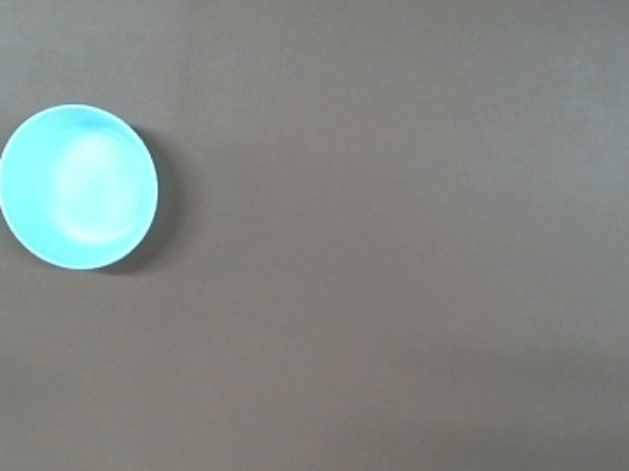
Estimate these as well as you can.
1. Camera distance of the blue bowl at <80, 185>?
A) 256 mm
B) 530 mm
B
2. Give me the range from the camera to point <119, 440>.
A) 309 mm
B) 554 mm
B
3. Please give distance of point <396, 271> from the blue bowl at <80, 185>.
A) 85 mm
B) 257 mm
C) 49 mm
D) 148 mm
B
4. distance from point <567, 365> to point <64, 77>?
A) 996 mm
B) 97 mm
C) 210 mm
D) 457 mm
D
5. i need the depth for point <133, 229>
A) 518 mm
B) 250 mm
A
